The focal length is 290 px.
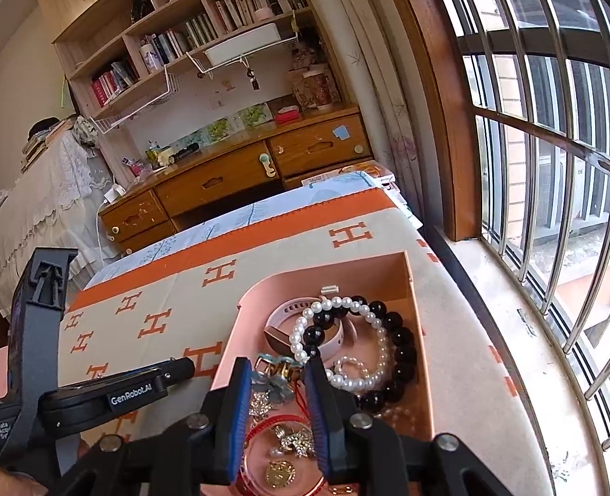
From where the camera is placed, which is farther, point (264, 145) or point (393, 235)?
point (264, 145)

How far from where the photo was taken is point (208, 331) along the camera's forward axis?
0.917ft

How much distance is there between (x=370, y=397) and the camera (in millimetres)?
151

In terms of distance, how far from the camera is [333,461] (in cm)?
6.0

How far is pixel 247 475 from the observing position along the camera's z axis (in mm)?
134

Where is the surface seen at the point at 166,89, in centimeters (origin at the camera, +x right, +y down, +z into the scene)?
(-68.5, -86.1, 123.1)

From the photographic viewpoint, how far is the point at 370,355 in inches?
7.75

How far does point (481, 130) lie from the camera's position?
630 mm

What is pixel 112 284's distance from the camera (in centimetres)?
48.4

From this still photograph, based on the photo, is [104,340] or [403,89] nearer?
[104,340]

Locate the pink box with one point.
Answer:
[417, 343]

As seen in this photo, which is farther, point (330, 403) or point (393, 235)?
point (393, 235)

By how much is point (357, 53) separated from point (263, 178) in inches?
22.23

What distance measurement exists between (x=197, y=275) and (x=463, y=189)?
29.25 inches

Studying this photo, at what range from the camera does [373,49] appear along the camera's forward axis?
753 mm

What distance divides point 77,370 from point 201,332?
22.2 cm

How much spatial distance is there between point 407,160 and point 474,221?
316 mm

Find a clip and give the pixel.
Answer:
[274,376]

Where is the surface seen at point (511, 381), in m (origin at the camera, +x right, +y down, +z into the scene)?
(0.142, 0.081, 0.143)
